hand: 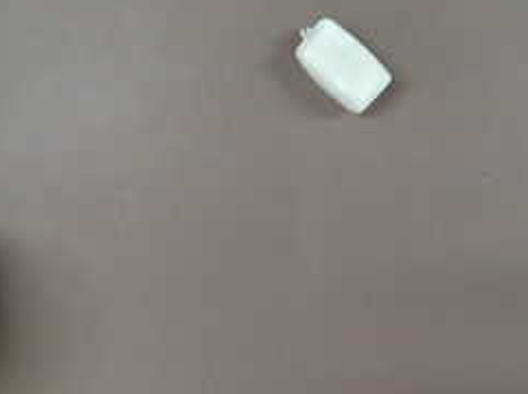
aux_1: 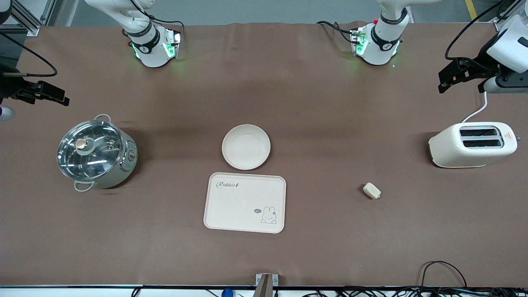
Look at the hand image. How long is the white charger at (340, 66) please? 68 mm
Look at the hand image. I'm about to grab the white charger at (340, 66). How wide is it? 41 mm
